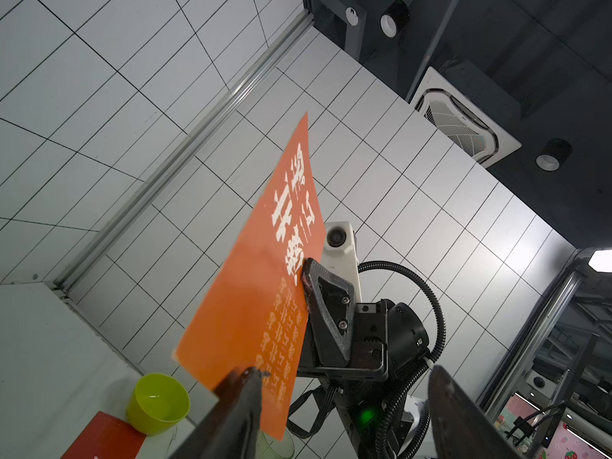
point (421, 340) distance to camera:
27.8 centimetres.
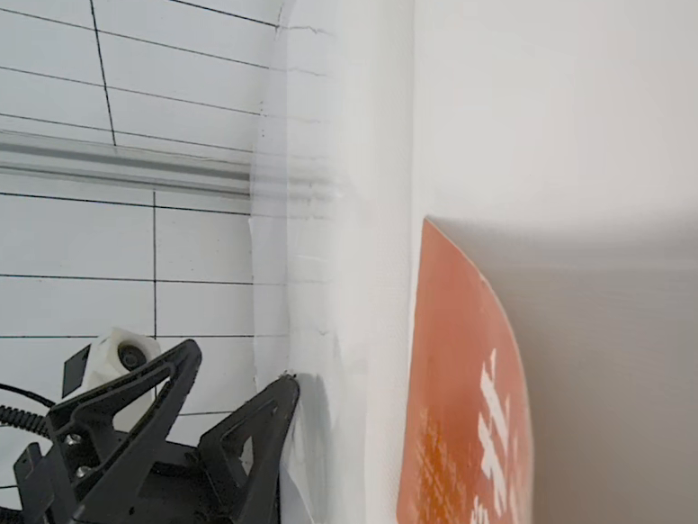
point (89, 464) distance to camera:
32.3 centimetres.
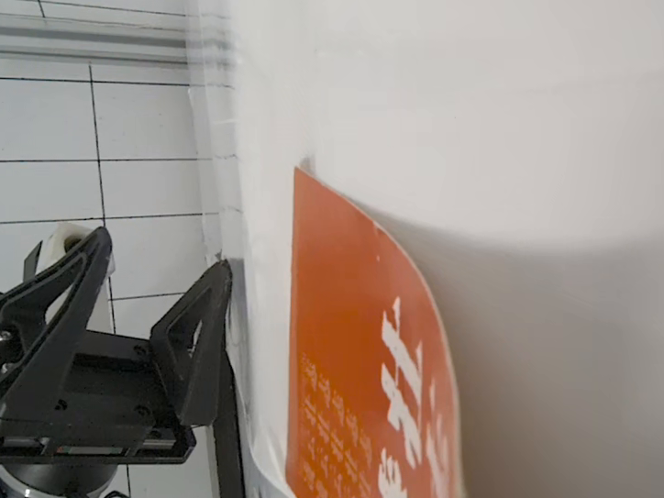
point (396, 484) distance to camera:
12.0 centimetres.
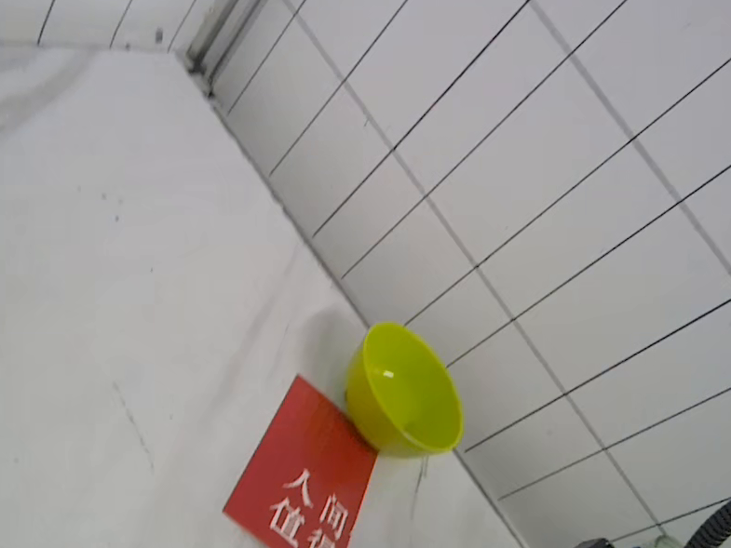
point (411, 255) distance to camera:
64.5 centimetres.
